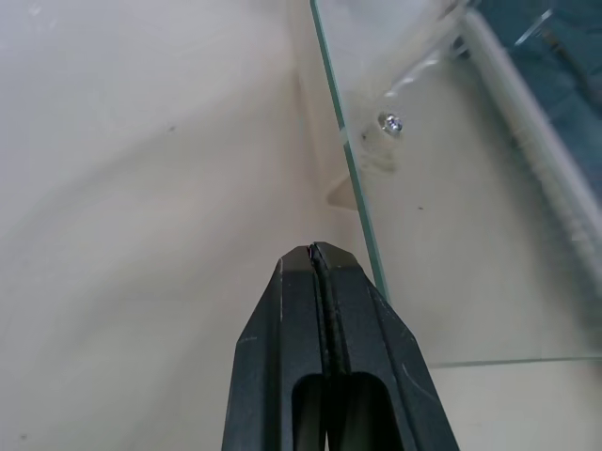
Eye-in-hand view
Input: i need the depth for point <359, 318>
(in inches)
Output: 2.6
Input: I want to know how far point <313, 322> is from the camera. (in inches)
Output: 2.5
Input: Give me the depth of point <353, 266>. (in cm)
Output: 7.7
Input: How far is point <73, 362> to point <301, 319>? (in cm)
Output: 8.6
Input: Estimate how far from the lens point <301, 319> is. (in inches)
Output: 2.5
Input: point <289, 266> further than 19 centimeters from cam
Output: No
